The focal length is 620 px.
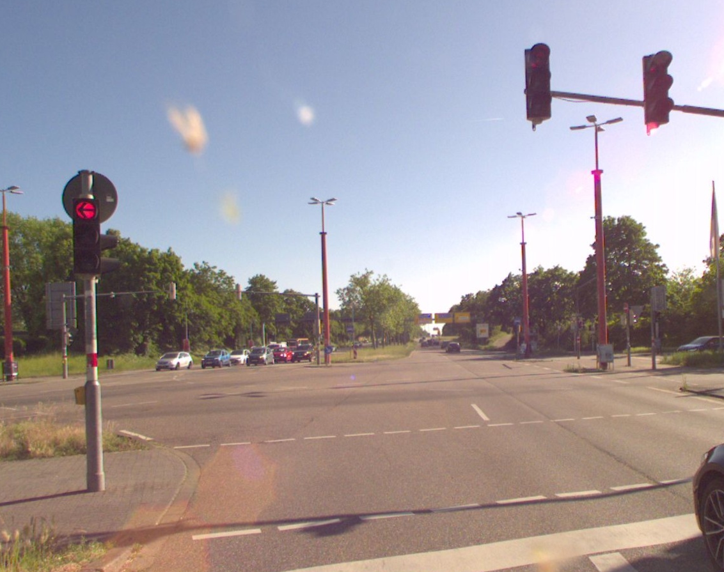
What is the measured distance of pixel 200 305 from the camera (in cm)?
7862

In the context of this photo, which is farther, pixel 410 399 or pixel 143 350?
pixel 143 350

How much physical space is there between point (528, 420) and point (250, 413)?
6303mm

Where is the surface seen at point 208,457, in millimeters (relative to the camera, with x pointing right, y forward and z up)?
(-2163, 8814, -2437)

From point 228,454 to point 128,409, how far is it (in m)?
8.10

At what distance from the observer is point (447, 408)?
47.0ft

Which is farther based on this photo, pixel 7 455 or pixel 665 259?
pixel 665 259

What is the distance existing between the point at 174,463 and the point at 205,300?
7264 centimetres

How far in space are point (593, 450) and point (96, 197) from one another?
714 centimetres

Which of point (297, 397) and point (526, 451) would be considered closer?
point (526, 451)

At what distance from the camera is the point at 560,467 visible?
7321 mm

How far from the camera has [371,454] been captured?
28.6ft

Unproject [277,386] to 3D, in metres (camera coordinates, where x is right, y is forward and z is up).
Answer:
(-3.05, 22.94, -3.74)

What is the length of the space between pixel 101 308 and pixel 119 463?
195 ft

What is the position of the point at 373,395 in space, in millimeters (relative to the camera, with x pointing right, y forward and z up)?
(406, 18030, -3217)

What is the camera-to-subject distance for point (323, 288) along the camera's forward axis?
48658 mm

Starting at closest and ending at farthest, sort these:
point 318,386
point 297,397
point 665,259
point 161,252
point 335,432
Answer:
point 335,432, point 297,397, point 318,386, point 665,259, point 161,252

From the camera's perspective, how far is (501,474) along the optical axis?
7.03m

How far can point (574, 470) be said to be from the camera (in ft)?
23.6

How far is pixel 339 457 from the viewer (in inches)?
331

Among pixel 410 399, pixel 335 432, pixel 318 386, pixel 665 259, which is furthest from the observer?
pixel 665 259

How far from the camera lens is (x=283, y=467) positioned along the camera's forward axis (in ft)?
25.9

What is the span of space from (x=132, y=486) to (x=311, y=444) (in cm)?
322
